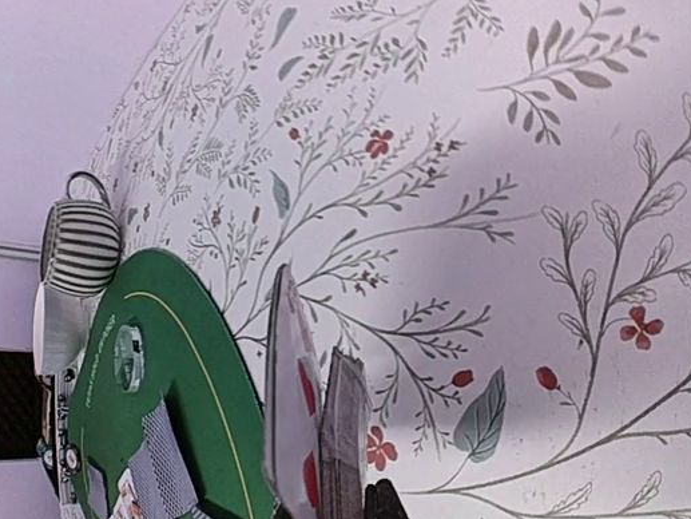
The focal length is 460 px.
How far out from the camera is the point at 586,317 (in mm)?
121

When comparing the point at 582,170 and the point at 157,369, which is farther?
the point at 157,369

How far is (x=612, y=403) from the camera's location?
0.111m

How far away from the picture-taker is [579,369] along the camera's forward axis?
0.120 meters

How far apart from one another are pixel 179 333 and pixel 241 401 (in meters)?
0.089

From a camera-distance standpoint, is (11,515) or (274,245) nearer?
(274,245)

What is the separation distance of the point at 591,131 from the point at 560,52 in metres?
0.032

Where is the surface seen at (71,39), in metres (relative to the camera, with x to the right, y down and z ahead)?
(-0.320, -0.260, 0.425)

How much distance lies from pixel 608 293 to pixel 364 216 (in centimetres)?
10.4

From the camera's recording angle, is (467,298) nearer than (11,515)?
Yes

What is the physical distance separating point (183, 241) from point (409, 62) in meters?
0.211

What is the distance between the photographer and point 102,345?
0.447 metres

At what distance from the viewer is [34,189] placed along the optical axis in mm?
674

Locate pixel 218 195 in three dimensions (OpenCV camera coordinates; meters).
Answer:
(-0.082, -0.041, 0.286)

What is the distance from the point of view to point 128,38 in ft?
1.484

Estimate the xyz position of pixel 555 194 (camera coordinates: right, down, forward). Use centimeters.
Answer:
(6.6, -2.1, 13.3)

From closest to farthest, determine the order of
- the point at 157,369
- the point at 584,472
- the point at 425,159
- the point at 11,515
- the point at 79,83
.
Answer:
the point at 584,472 → the point at 425,159 → the point at 157,369 → the point at 79,83 → the point at 11,515

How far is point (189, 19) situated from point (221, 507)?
43.2cm

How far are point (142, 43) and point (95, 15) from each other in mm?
71

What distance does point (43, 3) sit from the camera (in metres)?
0.365

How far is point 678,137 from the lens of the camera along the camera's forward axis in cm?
10.5

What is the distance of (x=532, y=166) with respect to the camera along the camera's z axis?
13.9cm

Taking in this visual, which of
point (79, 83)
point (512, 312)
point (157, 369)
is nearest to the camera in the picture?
point (512, 312)
